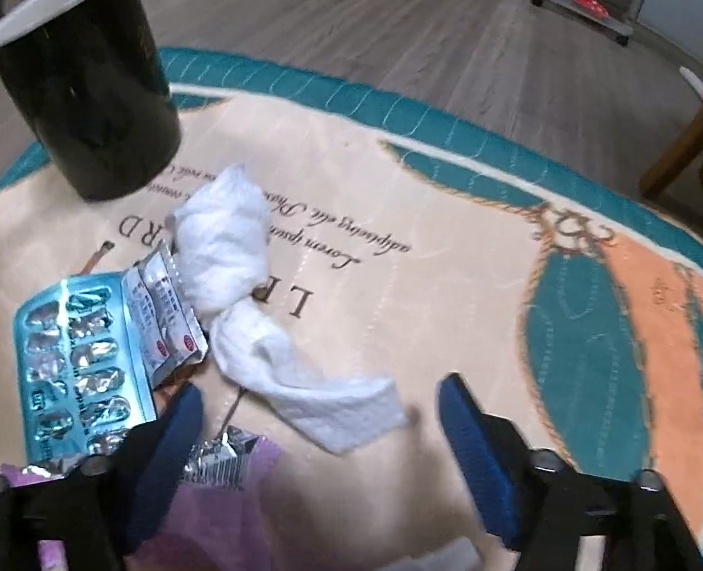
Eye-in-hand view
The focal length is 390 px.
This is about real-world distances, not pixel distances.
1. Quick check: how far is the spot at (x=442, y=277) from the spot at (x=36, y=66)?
The distance from the spot at (x=442, y=277) to the spot at (x=36, y=66) is 0.204 m.
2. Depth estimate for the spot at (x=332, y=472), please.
From where the picture was taken, the spot at (x=332, y=472) is about 0.134 m away.
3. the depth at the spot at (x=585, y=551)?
From the viewpoint of this photo, the spot at (x=585, y=551) is 0.113 m away.
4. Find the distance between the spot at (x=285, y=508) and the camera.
Along the camera's viewing axis, the spot at (x=285, y=508) is 0.126 m out.
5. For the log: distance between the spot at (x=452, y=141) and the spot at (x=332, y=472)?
Measured point to point, the spot at (x=452, y=141) and the spot at (x=332, y=472) are 0.178 m apart.
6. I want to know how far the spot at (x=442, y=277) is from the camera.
Along the camera's viewing axis, the spot at (x=442, y=277) is 0.172 m out.
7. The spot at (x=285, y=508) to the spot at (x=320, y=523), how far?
As the crow flies, the spot at (x=285, y=508) to the spot at (x=320, y=523) is 0.014 m.
